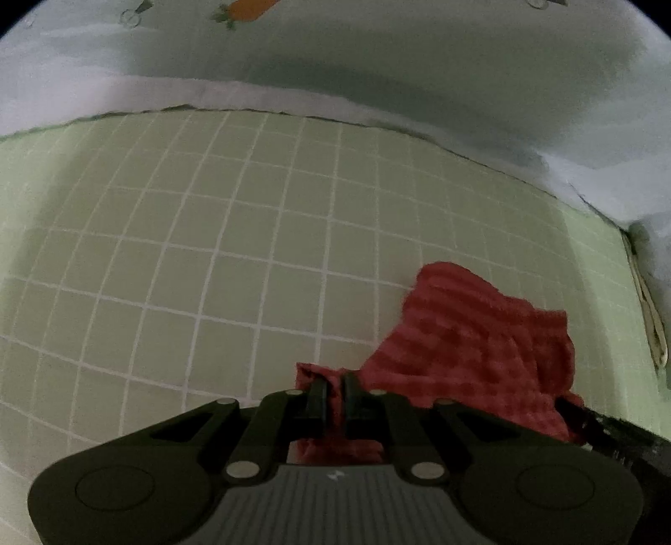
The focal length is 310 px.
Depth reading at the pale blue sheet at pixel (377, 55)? 10.6 inches.
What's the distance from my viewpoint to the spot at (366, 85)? 11.7 inches.
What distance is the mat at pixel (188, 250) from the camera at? 8.3 inches.
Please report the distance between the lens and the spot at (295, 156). 10.6 inches.
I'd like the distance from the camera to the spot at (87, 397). 5.8 inches.
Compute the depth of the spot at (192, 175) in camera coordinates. 9.3 inches.
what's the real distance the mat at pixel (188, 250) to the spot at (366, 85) 10.2 inches.
